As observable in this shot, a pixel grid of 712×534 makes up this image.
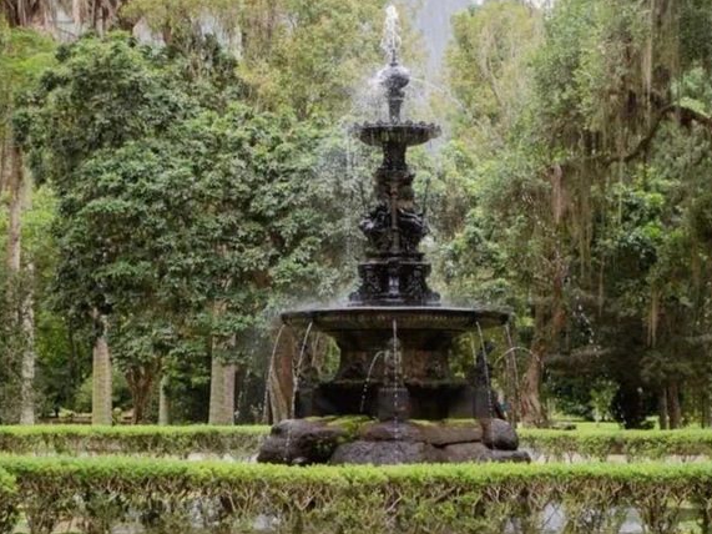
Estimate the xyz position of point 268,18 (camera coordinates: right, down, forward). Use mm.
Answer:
(-2416, -6880, 30960)

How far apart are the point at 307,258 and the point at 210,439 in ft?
19.3

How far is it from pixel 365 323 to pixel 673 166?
1658 cm

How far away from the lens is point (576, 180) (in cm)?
2273

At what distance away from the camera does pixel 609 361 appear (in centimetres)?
3286

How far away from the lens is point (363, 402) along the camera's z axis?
13805 mm

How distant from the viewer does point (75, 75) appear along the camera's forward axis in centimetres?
2518

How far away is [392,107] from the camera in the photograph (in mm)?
15199

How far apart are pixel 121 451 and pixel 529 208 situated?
11027mm

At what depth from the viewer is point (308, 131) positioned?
2519 centimetres

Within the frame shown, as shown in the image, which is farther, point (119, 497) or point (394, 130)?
point (394, 130)

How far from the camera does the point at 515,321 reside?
30951 mm

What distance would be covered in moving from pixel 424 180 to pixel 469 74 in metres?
17.2

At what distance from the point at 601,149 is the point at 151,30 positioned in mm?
13957

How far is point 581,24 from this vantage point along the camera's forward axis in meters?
21.9

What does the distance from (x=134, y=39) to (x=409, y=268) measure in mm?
15222

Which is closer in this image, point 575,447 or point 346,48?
point 575,447

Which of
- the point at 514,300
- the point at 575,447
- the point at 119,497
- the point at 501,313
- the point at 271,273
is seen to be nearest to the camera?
the point at 119,497

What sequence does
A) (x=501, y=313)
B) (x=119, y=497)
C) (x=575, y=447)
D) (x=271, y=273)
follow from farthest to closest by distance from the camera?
(x=271, y=273) → (x=575, y=447) → (x=501, y=313) → (x=119, y=497)

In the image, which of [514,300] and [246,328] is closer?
[246,328]

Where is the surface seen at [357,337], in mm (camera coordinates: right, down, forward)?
(15, 869, 13817)

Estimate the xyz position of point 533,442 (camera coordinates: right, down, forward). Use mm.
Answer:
(3043, 3015, 19375)

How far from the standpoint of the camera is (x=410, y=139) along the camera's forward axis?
1461 cm
